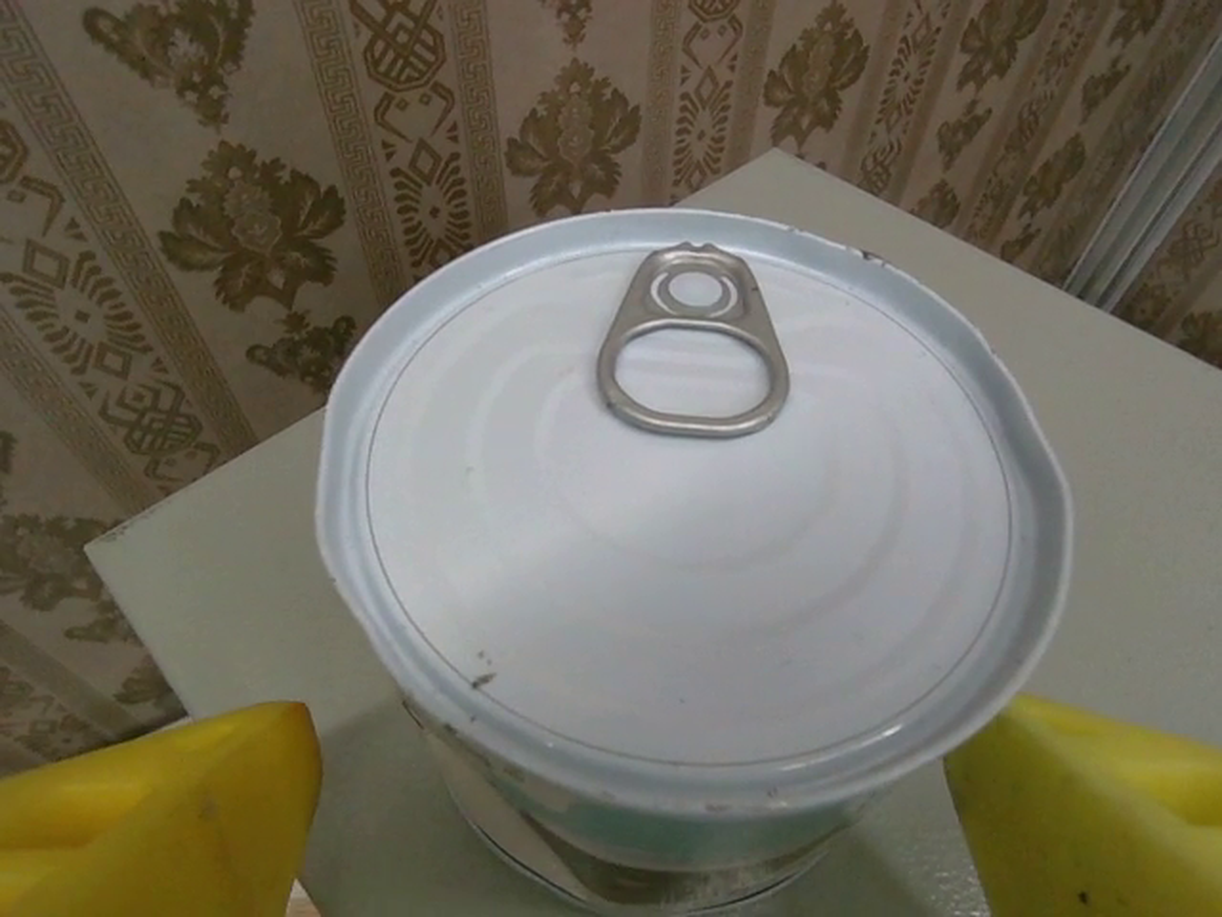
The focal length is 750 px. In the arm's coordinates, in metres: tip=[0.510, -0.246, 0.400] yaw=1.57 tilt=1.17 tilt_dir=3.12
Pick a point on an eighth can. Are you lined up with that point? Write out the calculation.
Eighth can: at (688, 516)
Spot straight below the gripper: (631, 731)
Error right in the picture ≈ 0.004 m
Error up in the picture ≈ 0.007 m
Picture right, in the arm's axes = (cos(yaw), sin(yaw)) = (cos(1.57), sin(1.57)) = (0.001, 1.000)
Picture up, in the arm's axes = (-sin(yaw), cos(yaw)) = (-1.000, 0.001)
Move = error right × picture right + error up × picture up = 0.004 × (0.001, 1.000) + 0.007 × (-1.000, 0.001) = (-0.007, 0.004) m
Target = tip + move = (0.510, -0.246) + (-0.007, 0.004) = (0.503, -0.242) m
Length of the move = √((-0.007)² + 0.004²) = 0.008 m
Lined up (within 0.02 m)? 0.008 < 0.02, so yes
